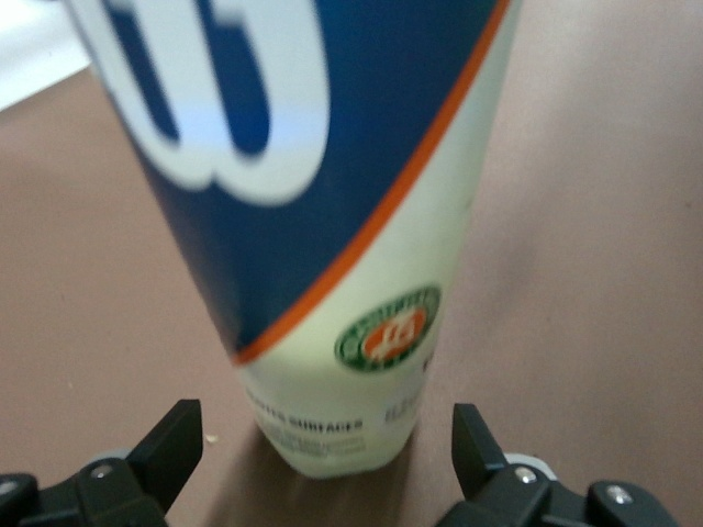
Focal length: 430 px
Pick the farther one: the spot at (260, 383) or the spot at (208, 186). Tell me briefly. Answer: The more distant is the spot at (260, 383).
Please report the distance between the lens and the spot at (577, 500). Tell me briefly. Answer: Somewhere near 10.3 cm.
Which is further off, the spot at (578, 147) or the spot at (212, 422)? Tell me briefly. Answer: It's the spot at (578, 147).
